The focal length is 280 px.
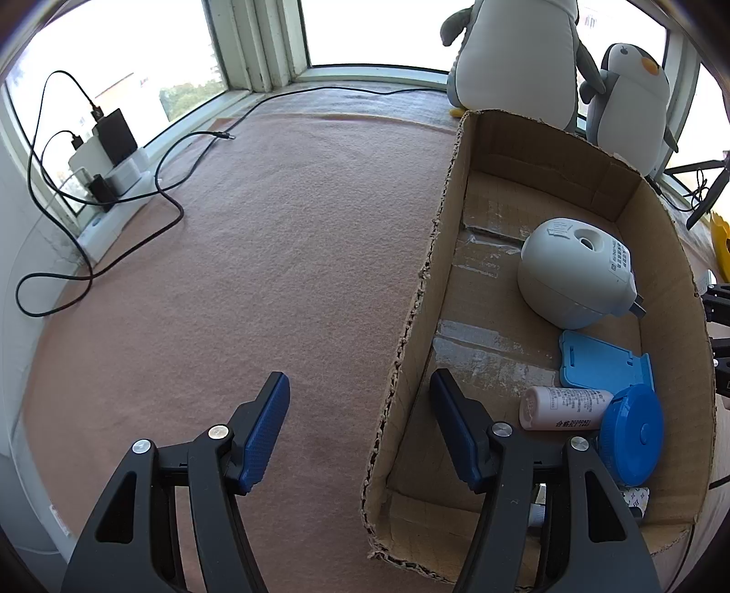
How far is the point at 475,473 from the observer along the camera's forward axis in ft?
0.203

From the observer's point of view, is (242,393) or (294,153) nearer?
(242,393)

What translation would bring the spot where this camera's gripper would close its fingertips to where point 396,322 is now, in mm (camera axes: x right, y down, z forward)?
(20, -25, 17)

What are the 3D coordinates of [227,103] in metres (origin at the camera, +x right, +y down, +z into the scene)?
(-0.225, -0.344, 0.350)

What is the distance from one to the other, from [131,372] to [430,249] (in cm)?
19.5

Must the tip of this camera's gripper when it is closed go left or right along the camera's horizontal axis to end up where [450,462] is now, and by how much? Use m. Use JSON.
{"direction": "right", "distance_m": 0.041}

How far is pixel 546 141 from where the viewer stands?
15.8cm

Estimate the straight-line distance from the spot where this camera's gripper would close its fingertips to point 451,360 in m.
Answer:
0.046

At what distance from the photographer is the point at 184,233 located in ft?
0.659

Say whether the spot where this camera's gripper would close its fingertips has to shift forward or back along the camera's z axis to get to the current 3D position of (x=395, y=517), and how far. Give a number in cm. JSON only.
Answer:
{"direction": "back", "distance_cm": 3.6}

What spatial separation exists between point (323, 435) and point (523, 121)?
25.1 centimetres

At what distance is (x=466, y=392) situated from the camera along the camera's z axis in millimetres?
122

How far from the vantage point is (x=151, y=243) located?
20.1 cm

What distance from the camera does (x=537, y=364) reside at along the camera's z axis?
0.406 ft

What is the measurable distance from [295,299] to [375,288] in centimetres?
4.6

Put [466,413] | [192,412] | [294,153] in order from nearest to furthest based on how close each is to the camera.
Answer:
1. [466,413]
2. [192,412]
3. [294,153]

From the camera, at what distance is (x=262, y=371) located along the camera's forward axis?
13.9 centimetres

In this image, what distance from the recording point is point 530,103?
220 millimetres

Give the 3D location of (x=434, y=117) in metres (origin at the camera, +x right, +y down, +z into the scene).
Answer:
(0.093, -0.232, 0.282)

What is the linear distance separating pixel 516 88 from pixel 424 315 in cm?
32.1

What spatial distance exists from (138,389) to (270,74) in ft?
1.762

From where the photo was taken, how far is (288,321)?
6.01 inches

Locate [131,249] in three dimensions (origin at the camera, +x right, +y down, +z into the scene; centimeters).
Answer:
(-20.3, -4.9, 18.6)

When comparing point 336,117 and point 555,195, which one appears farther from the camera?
point 336,117

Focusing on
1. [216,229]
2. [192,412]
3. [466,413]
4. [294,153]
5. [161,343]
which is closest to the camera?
[466,413]

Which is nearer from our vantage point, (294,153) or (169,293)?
(169,293)

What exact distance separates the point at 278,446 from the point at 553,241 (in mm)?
167
